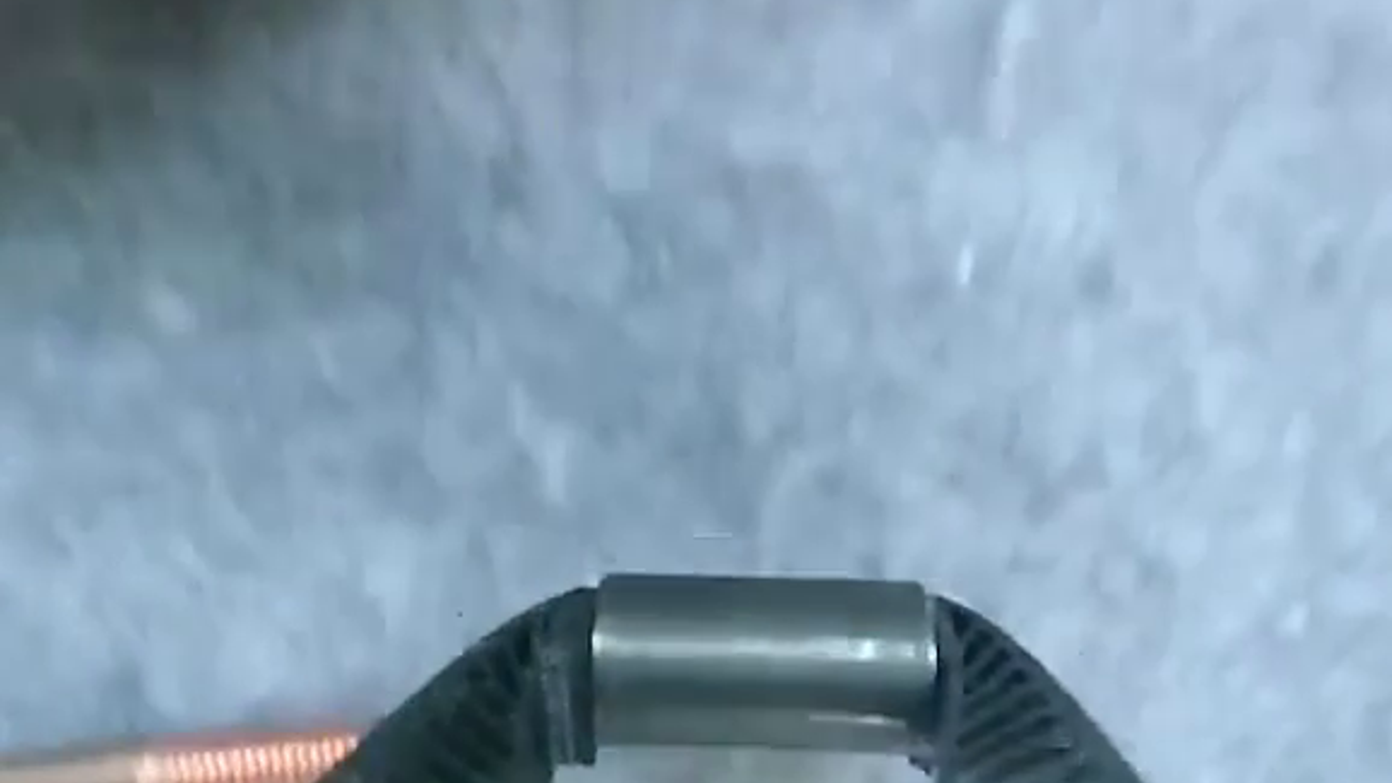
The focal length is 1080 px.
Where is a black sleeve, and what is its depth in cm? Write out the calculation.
Pixel: (764, 666)
Endpoints: (593, 659), (935, 666)
Size in pixels = √((935 - 593)² + (666 - 659)²) = 342 px
Actual size ≈ 3.5 cm
Depth = focal length · actual size / size in pixels = 1080 · 3.5 / 342 = 11.1 cm
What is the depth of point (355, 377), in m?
0.140
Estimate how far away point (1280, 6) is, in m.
0.130
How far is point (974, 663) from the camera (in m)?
0.111
